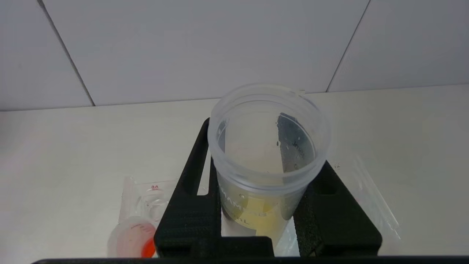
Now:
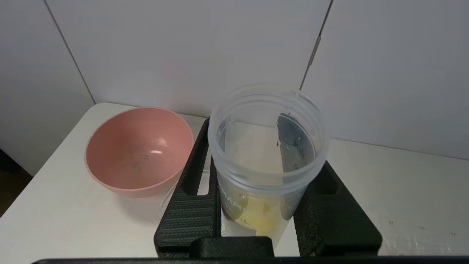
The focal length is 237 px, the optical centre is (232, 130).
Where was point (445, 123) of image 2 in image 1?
[250, 54]
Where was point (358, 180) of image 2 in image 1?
[173, 143]
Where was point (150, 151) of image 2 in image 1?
out of view
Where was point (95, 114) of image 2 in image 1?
out of view
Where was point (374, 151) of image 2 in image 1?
[199, 105]
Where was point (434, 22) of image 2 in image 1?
out of view
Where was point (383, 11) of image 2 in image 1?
out of view
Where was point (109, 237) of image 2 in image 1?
out of view
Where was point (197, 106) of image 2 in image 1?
out of view
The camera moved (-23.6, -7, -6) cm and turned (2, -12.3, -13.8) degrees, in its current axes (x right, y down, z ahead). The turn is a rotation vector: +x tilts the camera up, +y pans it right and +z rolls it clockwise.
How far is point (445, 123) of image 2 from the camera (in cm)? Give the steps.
Match in image 1: (250, 54)
Lens distortion: small
Corrected for the turn = (250, 54) rotated by (-2, 12.3, 13.8) degrees = (320, 72)
Parallax in x = 320 − 445 = -125 px
Pixels from centre = 320 − 232 = 88 px
Depth = (focal length × move right − pixels from centre × move ahead) / parallax = (237 × (-23.6) − 88 × (-6)) / (-125) = (-5593.2 − (-528)) / (-125) = -5065.2 / (-125) = 40.5 cm
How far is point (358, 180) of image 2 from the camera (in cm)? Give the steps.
Match in image 1: (173, 143)
Lens distortion: small
Corrected for the turn = (173, 143) rotated by (-2, 12.3, 13.8) degrees = (222, 143)
Parallax in x = 222 − 358 = -136 px
Pixels from centre = 222 − 232 = -10 px
Depth = (focal length × move right − pixels from centre × move ahead) / parallax = (237 × (-23.6) − (-10) × (-6)) / (-136) = (-5593.2 − 60) / (-136) = -5653.2 / (-136) = 41.6 cm
